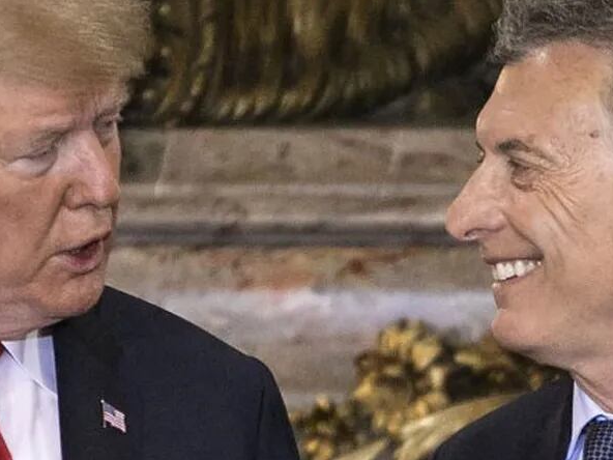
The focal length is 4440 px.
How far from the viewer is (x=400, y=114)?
29.3 ft

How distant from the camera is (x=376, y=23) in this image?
8849 millimetres

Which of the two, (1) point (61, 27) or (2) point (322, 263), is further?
(2) point (322, 263)

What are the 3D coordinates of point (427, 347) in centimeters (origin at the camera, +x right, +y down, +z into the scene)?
(23, 22, 831)

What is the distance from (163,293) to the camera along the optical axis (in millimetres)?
8508

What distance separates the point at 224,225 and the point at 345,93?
0.43 metres

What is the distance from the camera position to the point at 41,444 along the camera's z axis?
5446 mm

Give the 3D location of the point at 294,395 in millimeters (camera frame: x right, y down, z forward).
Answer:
(-23, 314, 8432)

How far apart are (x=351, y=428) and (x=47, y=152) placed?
3.17m

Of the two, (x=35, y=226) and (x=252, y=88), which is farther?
(x=252, y=88)

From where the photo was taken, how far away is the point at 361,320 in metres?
8.41

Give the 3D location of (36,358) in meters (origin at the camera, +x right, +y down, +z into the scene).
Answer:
(-0.34, 0.16, 5.58)

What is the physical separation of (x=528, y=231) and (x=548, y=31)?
11.4 inches

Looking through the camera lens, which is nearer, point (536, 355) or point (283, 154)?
point (536, 355)

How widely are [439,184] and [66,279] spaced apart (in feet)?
10.8

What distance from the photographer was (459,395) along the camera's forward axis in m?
8.32

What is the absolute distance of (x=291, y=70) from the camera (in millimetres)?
8857

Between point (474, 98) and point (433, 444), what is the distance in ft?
3.21

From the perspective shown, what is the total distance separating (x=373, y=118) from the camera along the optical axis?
892cm

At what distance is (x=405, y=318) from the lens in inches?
330

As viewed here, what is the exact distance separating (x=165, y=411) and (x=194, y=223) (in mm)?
2958
